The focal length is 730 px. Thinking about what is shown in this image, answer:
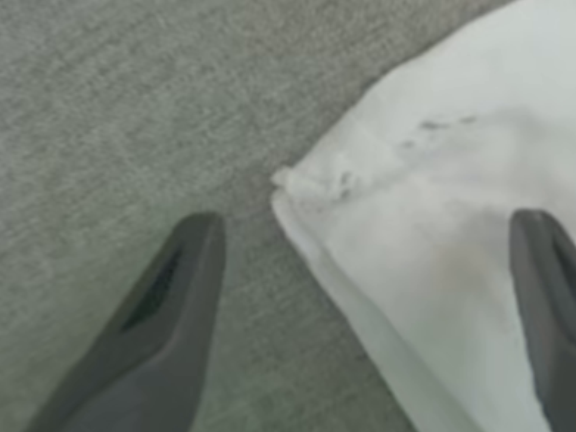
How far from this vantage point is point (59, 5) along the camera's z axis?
0.386 ft

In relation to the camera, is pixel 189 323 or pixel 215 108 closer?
pixel 189 323

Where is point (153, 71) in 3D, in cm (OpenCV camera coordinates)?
(-2.1, -2.3, 11.6)

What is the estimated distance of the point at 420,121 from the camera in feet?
0.362

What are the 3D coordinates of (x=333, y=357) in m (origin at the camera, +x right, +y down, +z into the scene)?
(0.008, 0.023, 0.116)

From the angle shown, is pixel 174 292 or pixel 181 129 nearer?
pixel 174 292

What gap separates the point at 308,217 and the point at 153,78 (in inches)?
1.31

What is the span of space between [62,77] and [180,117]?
0.81 inches

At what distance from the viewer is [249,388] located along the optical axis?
11.9cm

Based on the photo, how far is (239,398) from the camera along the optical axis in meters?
0.119

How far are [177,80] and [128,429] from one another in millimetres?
59

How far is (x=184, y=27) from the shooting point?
0.376 feet

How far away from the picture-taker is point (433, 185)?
11.1cm

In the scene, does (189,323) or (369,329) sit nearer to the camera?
(189,323)

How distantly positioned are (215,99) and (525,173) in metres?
0.050

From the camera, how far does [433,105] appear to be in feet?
0.360

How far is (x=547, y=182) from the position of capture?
0.357 feet

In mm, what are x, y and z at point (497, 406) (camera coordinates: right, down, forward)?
(34, 30, 114)

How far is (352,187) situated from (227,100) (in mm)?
24

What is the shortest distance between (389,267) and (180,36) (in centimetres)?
5.0

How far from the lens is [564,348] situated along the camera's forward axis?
79 mm
